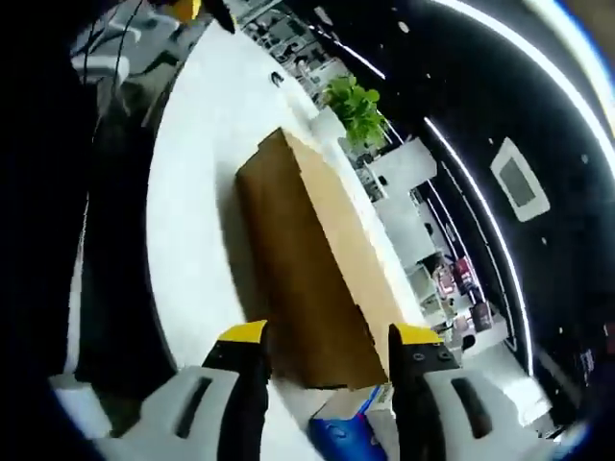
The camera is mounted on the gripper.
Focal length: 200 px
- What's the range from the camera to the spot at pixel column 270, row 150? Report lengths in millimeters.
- 226 millimeters
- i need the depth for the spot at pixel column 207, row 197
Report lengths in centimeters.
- 20.1 centimeters
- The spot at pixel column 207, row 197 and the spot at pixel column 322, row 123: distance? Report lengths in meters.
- 0.737 meters
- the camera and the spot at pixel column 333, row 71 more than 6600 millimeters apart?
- No
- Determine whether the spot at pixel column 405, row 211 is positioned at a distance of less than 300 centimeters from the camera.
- Yes
